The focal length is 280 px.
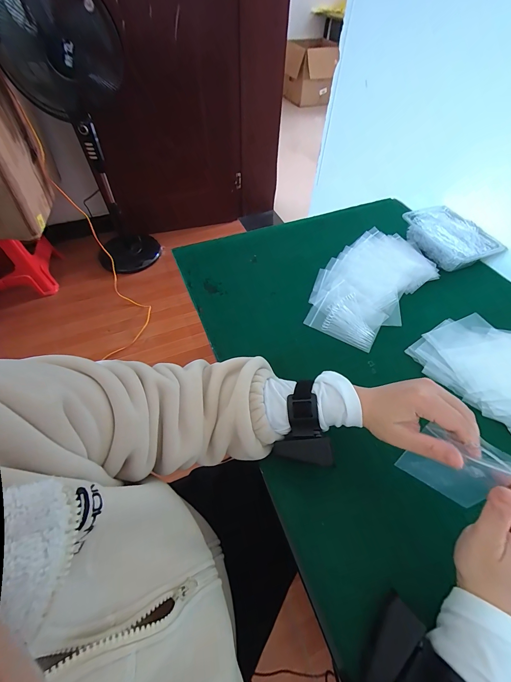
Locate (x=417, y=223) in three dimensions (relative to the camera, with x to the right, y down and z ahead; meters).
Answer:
(0.358, -0.260, 0.607)

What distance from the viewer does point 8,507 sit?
0.133 metres

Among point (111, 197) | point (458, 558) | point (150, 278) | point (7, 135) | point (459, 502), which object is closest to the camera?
point (458, 558)

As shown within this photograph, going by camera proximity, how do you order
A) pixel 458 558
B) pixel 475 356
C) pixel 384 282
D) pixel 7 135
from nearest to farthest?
pixel 458 558 < pixel 475 356 < pixel 384 282 < pixel 7 135

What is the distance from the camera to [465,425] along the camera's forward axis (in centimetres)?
26.2

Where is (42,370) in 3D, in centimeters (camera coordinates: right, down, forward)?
(-18.2, 2.4, 24.6)

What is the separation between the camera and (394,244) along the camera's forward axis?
1.852 feet

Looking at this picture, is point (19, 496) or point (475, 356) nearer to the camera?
point (19, 496)

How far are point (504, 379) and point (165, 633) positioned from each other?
51.6 cm

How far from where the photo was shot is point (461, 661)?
0.231 m

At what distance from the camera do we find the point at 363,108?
2.713 feet

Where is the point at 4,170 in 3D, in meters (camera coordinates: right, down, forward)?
(-0.853, -0.586, 0.954)

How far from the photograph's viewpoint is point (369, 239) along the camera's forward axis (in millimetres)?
561

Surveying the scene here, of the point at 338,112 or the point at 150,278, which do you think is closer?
the point at 338,112

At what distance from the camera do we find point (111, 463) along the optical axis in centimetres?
26.7

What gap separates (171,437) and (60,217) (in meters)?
1.728

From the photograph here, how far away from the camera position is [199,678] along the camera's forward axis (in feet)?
0.687

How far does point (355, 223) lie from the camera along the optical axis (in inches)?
27.91

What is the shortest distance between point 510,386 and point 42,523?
1.832 feet

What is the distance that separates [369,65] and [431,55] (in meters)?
0.158

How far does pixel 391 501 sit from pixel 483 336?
32.1 cm

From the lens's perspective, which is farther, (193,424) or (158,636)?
(193,424)

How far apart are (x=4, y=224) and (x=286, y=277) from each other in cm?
110.7
